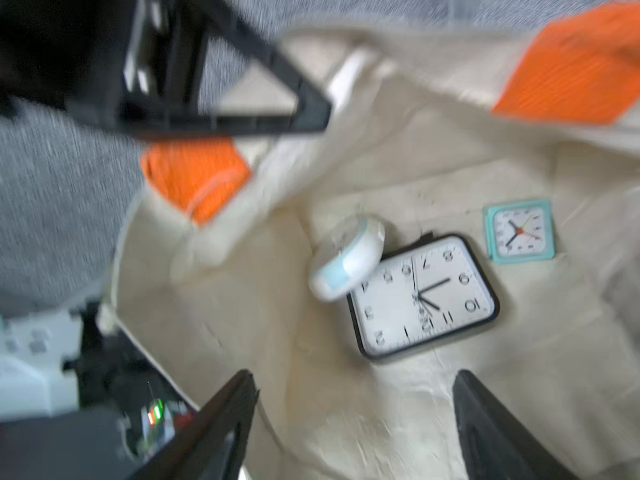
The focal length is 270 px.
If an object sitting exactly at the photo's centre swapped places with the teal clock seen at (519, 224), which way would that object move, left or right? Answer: Right
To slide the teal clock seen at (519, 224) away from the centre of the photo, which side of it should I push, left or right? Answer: Left
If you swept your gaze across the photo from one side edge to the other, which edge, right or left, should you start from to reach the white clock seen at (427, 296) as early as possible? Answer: Right
